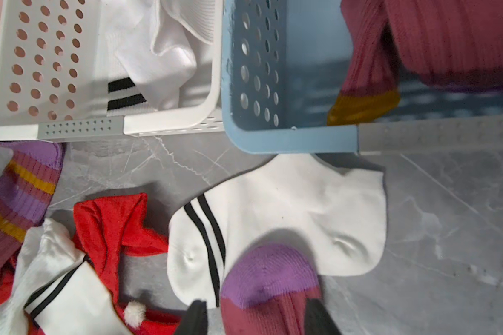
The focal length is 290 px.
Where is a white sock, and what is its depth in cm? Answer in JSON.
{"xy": [306, 205], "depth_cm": 20.6}
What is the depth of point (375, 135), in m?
0.12
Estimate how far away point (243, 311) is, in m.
0.20
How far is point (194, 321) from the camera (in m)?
0.08
